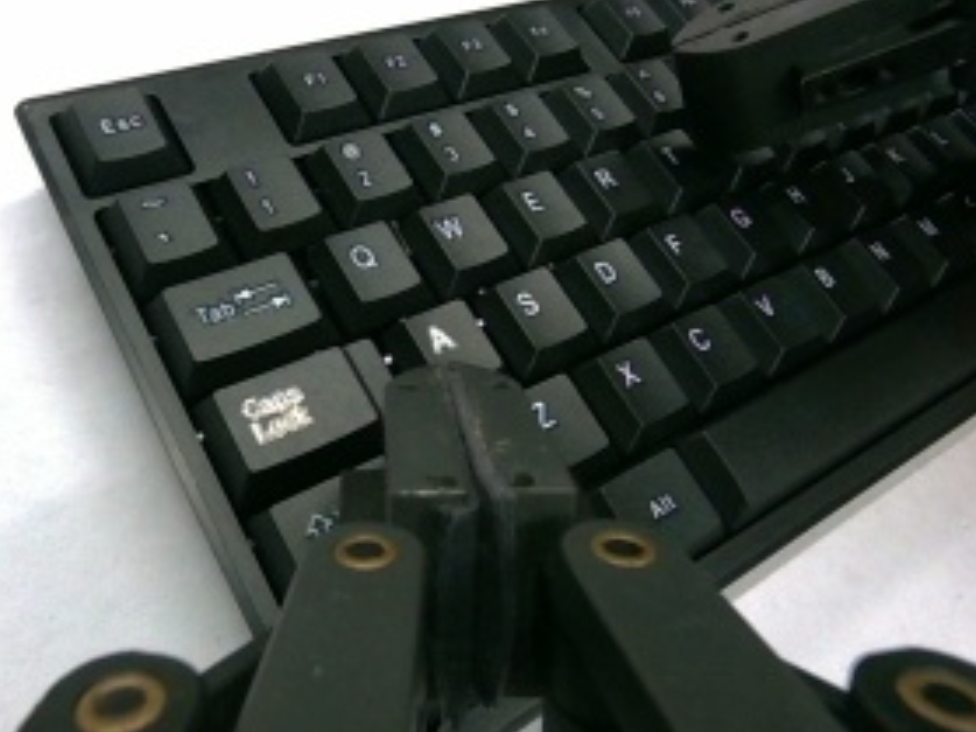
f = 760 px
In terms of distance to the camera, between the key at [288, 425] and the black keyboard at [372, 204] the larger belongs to the black keyboard.
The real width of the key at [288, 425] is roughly 1.8 centimetres.
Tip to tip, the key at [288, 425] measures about 2.5 centimetres.
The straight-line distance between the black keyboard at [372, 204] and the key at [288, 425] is 4.6 centimetres.
